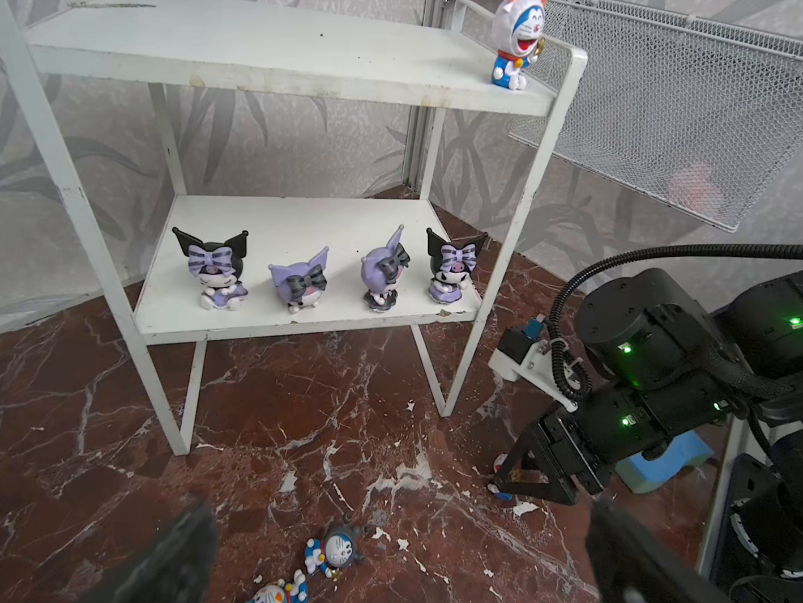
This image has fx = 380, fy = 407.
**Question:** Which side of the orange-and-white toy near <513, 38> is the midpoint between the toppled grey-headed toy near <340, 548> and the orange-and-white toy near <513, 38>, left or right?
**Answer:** Left.

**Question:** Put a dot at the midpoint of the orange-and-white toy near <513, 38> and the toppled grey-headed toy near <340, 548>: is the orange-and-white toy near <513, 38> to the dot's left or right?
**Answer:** Right.

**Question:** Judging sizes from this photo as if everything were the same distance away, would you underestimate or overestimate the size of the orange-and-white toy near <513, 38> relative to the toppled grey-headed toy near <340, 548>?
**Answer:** Overestimate.

